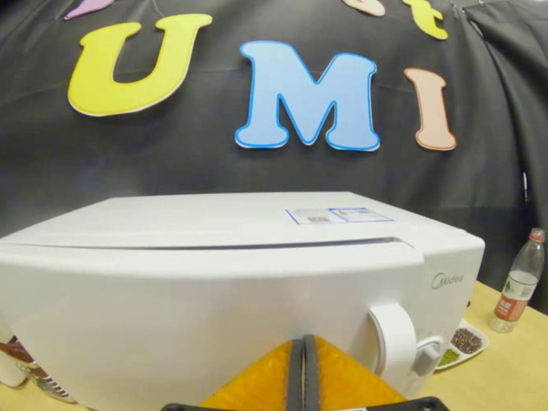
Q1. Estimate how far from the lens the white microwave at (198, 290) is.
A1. ~4.9 in

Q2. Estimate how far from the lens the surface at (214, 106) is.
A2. ~20.8 in

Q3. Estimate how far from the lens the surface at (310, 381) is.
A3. ~3.3 in

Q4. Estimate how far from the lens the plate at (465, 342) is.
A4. ~11.9 in

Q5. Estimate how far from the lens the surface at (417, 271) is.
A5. ~5.5 in

